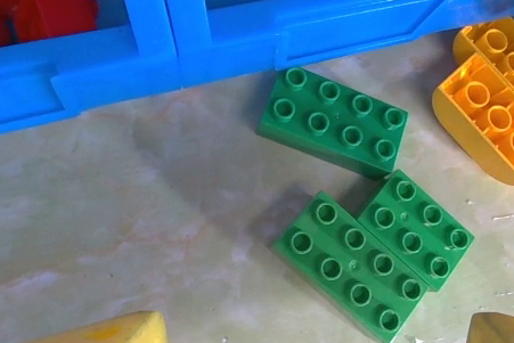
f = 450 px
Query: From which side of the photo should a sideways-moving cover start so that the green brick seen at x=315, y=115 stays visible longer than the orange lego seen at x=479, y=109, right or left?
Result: right
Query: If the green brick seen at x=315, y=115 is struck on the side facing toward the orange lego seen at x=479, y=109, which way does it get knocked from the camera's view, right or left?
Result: left
